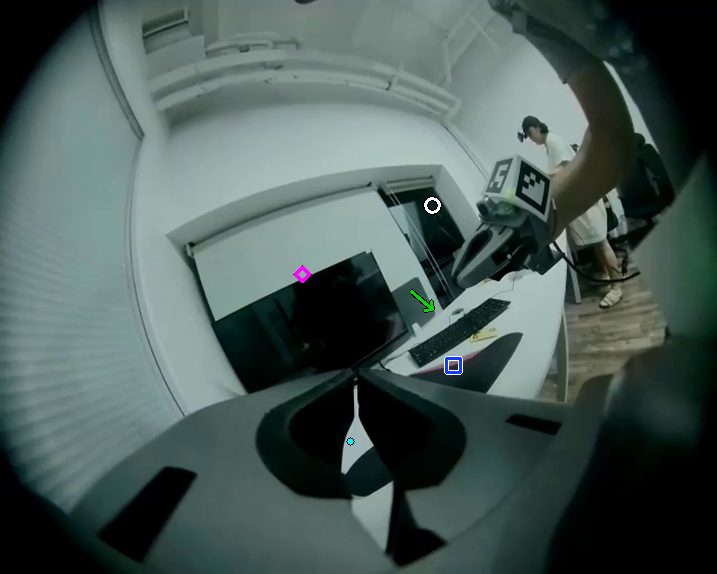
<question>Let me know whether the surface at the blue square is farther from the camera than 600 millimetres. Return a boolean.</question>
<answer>false</answer>
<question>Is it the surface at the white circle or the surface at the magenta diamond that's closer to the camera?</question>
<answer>surface at the magenta diamond</answer>
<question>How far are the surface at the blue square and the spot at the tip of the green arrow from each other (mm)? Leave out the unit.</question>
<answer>460</answer>
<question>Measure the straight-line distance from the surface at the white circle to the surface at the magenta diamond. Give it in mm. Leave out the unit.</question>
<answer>1557</answer>
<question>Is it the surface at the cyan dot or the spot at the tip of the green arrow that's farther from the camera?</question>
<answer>spot at the tip of the green arrow</answer>
